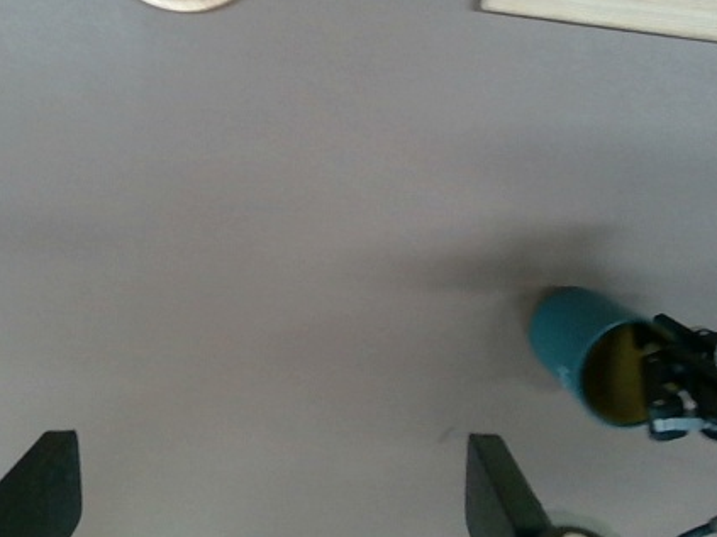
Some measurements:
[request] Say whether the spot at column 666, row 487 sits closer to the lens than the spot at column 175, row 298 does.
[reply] no
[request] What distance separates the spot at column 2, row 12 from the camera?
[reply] 46.8 centimetres
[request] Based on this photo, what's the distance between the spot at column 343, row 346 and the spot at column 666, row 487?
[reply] 33.0 centimetres
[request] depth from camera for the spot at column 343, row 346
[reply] 57.0 centimetres
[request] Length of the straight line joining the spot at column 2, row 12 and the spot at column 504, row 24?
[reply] 38.3 centimetres
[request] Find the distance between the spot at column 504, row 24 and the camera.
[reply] 49.7 centimetres
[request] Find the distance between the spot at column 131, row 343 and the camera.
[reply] 55.8 centimetres
